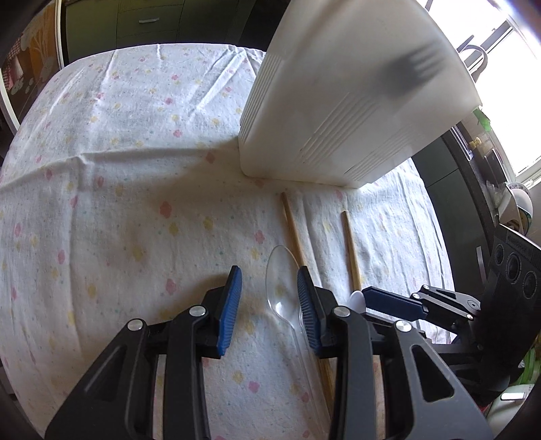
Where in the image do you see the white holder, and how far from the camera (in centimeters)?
[338, 102], 9.0 centimeters

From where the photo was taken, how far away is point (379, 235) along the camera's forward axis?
19.3cm

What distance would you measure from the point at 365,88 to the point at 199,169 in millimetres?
121

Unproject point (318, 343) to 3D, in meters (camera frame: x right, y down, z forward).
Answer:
(0.019, 0.046, 0.068)

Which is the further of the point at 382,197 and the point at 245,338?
the point at 382,197

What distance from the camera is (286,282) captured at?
5.48 inches

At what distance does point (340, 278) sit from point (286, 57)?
15.4 centimetres

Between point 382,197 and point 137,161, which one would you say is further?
point 382,197

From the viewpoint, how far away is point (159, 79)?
0.165m

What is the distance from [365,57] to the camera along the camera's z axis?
0.061 m

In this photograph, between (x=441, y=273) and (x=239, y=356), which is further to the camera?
(x=441, y=273)

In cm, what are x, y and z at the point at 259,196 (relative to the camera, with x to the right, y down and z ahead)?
(-0.7, -1.9, 15.5)

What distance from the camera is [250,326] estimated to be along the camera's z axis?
0.120 m

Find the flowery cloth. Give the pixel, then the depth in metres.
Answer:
[135, 203], 0.118 metres

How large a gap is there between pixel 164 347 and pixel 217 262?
6.8cm

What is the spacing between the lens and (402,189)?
241 millimetres

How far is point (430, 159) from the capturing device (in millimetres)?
456

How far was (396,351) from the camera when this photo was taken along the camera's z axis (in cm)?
5.5

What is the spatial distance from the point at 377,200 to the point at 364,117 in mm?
134
